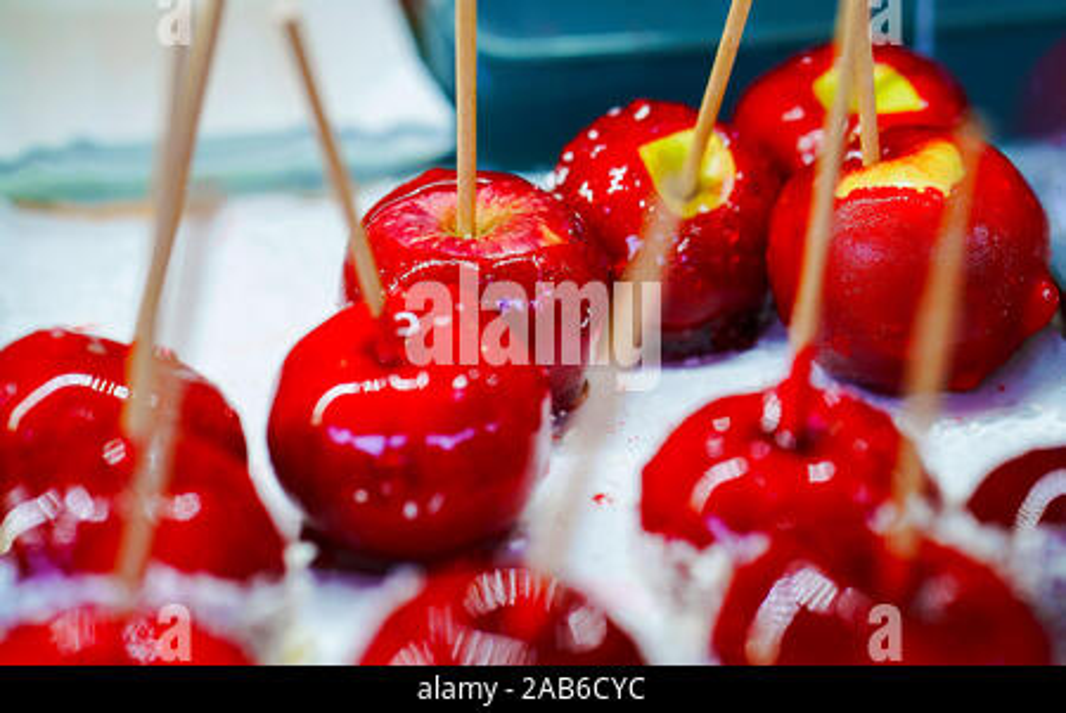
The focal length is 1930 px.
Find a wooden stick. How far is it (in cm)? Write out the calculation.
Pixel: (934, 335)
Endpoints: (896, 548), (972, 121)
Span in the image = sqrt((972 - 896)^2 + (548 - 121)^2) = 434 px
True span: about 9.9 cm
Distance = focal length * true span / span in the image = 1930 * 9.9 / 434 = 44.0 cm
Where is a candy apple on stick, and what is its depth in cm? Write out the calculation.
Pixel: (891, 567)
Endpoints: (853, 662), (977, 140)
Span in the image = sqrt((977 - 853)^2 + (662 - 140)^2) = 537 px
True span: about 11.8 cm
Distance = focal length * true span / span in the image = 1930 * 11.8 / 537 = 42.4 cm
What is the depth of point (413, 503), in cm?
48.3
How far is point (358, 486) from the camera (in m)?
0.484
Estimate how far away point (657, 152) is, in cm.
63.0
